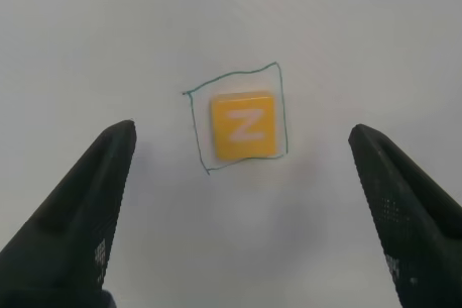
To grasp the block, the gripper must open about 3 centimetres.
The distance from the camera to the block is 16 centimetres.
